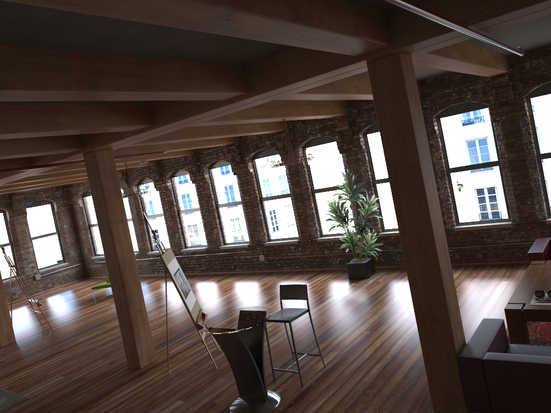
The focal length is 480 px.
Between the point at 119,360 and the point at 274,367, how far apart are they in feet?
9.00

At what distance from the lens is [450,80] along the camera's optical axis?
322 inches

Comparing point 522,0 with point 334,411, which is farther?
point 334,411

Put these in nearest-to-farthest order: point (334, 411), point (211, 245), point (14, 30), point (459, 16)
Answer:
1. point (14, 30)
2. point (459, 16)
3. point (334, 411)
4. point (211, 245)

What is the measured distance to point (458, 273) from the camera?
811 cm

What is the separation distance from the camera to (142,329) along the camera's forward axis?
671 cm

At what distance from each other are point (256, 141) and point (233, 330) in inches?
265

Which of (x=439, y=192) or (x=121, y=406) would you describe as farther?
(x=439, y=192)

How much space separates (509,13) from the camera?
3.24 metres

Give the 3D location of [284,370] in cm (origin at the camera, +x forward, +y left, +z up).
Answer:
(527, -10, -205)

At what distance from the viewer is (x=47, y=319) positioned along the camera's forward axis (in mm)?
10937

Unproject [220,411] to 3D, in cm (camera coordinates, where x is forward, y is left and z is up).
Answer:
(495, 57, -236)

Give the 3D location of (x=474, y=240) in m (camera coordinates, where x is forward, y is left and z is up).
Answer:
(8.38, -3.50, -0.99)

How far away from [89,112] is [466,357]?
13.6 ft

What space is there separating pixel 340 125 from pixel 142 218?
7.19 m

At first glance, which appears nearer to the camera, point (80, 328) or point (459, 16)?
point (459, 16)

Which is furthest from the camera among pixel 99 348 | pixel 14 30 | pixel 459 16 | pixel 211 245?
pixel 211 245

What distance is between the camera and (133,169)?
536 inches

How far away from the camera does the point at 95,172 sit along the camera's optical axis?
6543 mm

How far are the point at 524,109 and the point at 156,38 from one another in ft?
21.2

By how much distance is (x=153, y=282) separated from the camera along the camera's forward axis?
12815 mm

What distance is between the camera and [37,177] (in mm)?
10271

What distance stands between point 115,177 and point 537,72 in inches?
258
